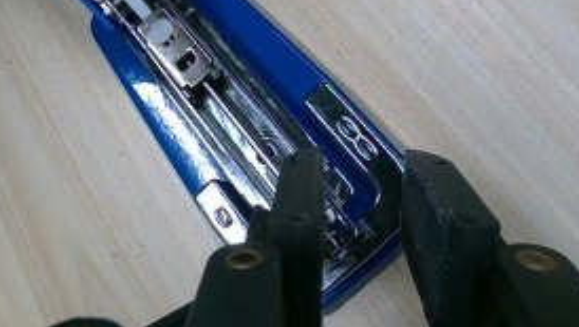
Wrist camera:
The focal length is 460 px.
How far away from the viewer does the spot at pixel (43, 20) sit?
=> Approximately 19.1 centimeters.
Estimate the camera's range to the spot at pixel (79, 209).
=> Approximately 16.8 centimeters.
Estimate how far the spot at pixel (358, 106) lies from the spot at pixel (165, 176) in the physical scene.
=> Approximately 6.9 centimeters.
Say how far the spot at pixel (43, 20) is from the spot at pixel (556, 77).
=> Approximately 19.1 centimeters.
